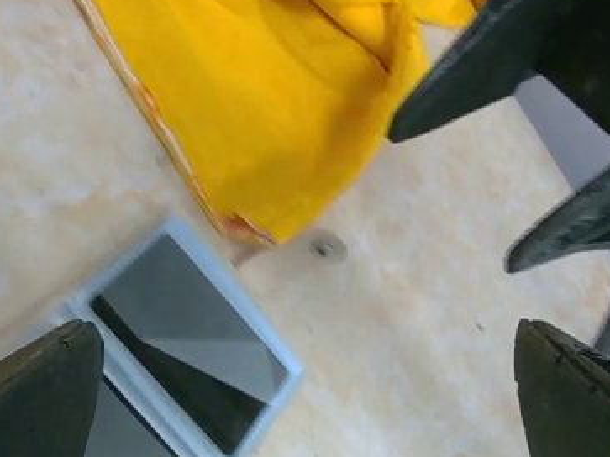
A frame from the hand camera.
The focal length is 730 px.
**Question:** the depth at the point at column 311, row 435?
a. 20 inches b. 9 inches c. 13 inches
**Answer:** c

**Question:** The point at column 607, row 199: more than 10 inches from the lens or not?
a. No b. Yes
**Answer:** a

**Question:** What distance separates the point at column 449, row 429 from the camera?
a. 58 inches b. 16 inches c. 110 inches d. 31 inches
**Answer:** b

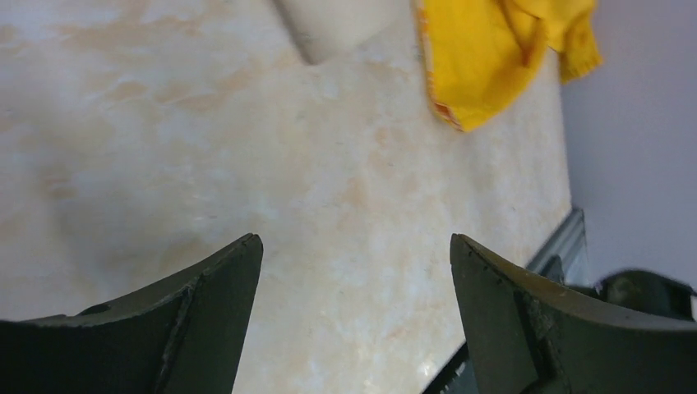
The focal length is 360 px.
**Question:** the depth at the point at column 245, row 170?
a. 7 inches b. 13 inches
**Answer:** a

**Question:** The point at column 659, row 223: more than 10 inches from the lens or not?
a. No b. Yes
**Answer:** b

**Question:** What distance separates the point at column 131, row 263 from the camera?
a. 11 inches b. 6 inches
**Answer:** b

